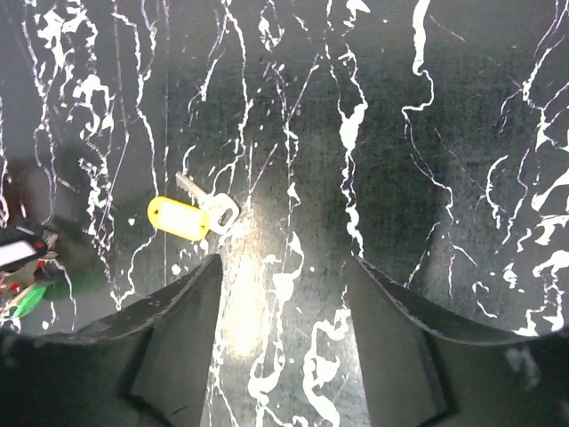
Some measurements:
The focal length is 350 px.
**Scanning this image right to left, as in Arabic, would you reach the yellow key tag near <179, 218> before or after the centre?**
After.

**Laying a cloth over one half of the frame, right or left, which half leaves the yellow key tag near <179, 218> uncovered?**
Right.

